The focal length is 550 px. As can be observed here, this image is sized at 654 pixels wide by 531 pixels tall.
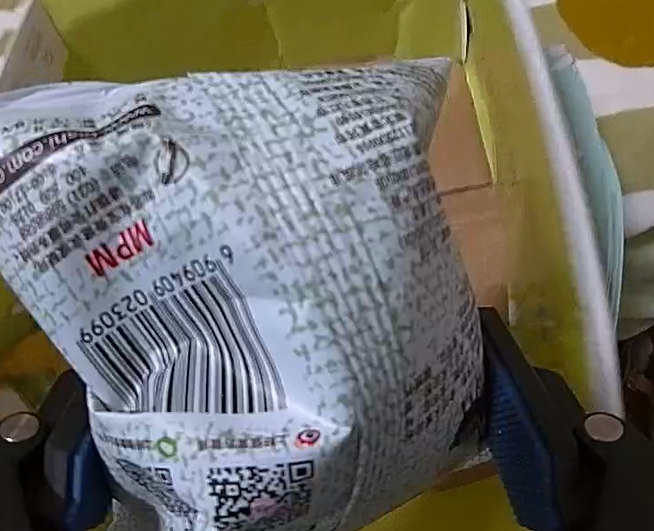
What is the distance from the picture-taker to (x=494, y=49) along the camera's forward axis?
0.214 meters

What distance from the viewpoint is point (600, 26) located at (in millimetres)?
437

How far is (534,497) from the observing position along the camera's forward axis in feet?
0.250

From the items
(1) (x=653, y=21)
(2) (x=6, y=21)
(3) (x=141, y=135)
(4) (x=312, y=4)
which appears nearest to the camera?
(3) (x=141, y=135)

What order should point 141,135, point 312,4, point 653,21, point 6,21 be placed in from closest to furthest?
point 141,135
point 312,4
point 653,21
point 6,21

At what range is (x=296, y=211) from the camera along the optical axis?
0.076 meters

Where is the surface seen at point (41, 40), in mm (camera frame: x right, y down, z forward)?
(-163, -123, 260)

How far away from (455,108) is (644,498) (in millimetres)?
256

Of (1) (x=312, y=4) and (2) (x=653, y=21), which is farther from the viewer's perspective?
(2) (x=653, y=21)

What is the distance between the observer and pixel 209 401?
76mm

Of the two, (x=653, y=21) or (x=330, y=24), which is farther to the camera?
(x=653, y=21)

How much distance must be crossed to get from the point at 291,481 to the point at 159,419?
21mm

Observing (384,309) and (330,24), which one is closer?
(384,309)

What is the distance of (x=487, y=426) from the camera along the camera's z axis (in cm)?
10.2

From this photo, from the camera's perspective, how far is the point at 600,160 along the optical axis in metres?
0.252

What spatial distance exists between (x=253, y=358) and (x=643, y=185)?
0.434 m

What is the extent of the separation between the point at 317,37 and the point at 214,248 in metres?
0.279

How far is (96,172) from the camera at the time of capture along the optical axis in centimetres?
6.9

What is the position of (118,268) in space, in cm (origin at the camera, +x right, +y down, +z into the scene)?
(-2.9, 0.1, 7.3)

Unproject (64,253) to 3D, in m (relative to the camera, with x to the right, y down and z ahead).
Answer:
(-0.037, -0.001, 0.071)

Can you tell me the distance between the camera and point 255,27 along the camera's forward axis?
30.8cm

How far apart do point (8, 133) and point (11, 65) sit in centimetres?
22.0
